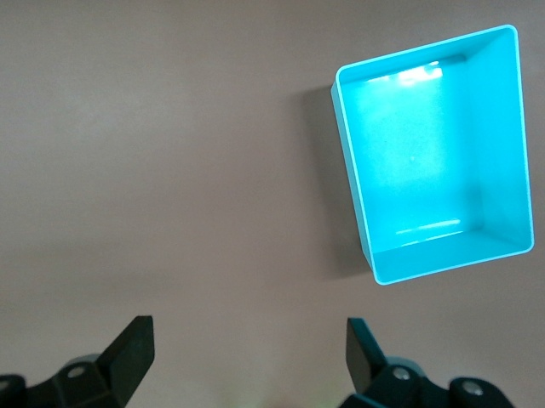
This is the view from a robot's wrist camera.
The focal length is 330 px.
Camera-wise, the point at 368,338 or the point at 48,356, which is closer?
The point at 368,338.
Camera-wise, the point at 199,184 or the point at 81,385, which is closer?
The point at 81,385.
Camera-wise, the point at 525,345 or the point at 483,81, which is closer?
The point at 483,81.
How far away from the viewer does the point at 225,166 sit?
560 millimetres.
